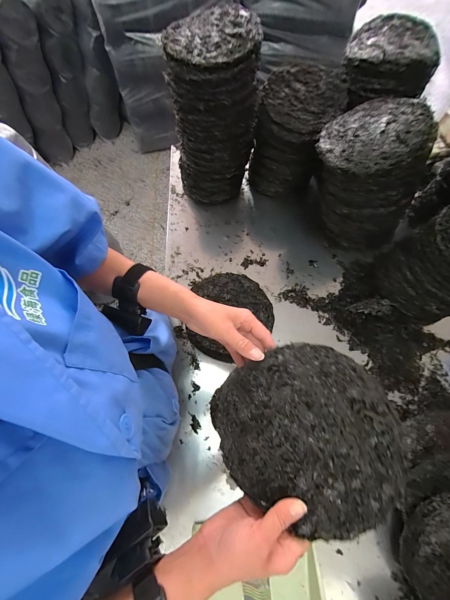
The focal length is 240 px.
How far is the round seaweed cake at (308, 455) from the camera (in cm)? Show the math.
Edge pixels: (306, 342), (308, 540)
Actual size ≈ 22.8 cm
Apparent size = √((308 - 306)² + (540 - 342)²) = 198 px
Depth = focal length × actual size / apparent size = 240 × 22.8 / 198 = 27.6 cm
